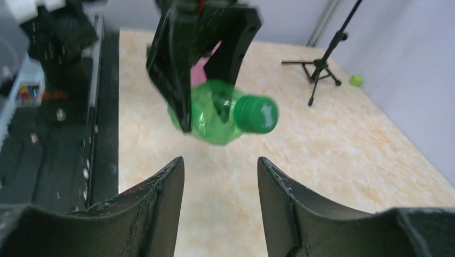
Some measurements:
Distance from the fingertips to the dark green cap: 48 mm.
Right now, the green bottle is 56 mm from the gripper tips.
